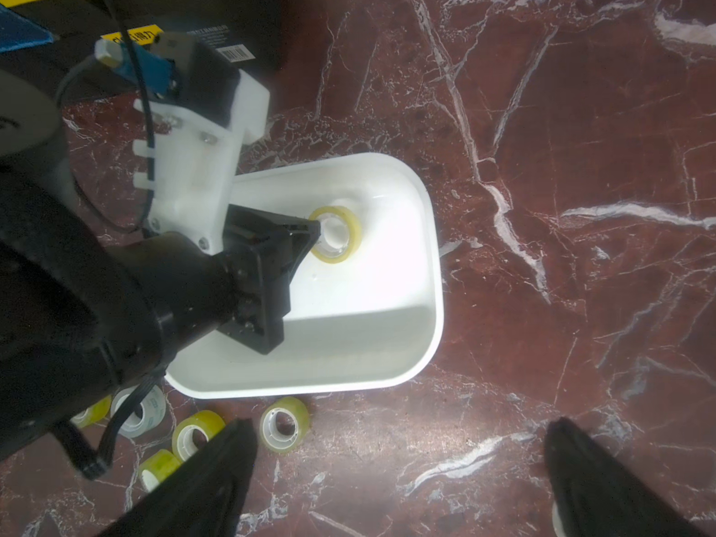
How far is the yellowish tape roll @ x=206, y=421 displaced sideways from the gripper fingers? Answer: left 19.2 cm
how far is the yellowish tape roll @ x=206, y=421 in front of gripper along the direction its pointing Answer: 14.2 cm
